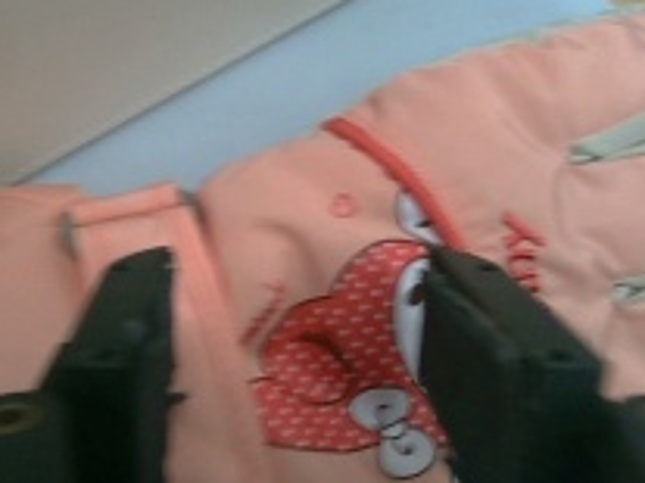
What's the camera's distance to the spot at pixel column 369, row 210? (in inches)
That's 4.6 inches.
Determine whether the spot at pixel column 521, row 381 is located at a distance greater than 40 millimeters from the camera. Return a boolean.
True
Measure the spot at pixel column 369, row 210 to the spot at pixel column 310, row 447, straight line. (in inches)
approx 1.6 inches
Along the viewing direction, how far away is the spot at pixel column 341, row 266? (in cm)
Maybe 11.4 centimeters.
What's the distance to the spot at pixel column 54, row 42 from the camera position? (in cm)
It's about 13.6 centimeters away.
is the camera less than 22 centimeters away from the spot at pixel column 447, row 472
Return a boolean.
True
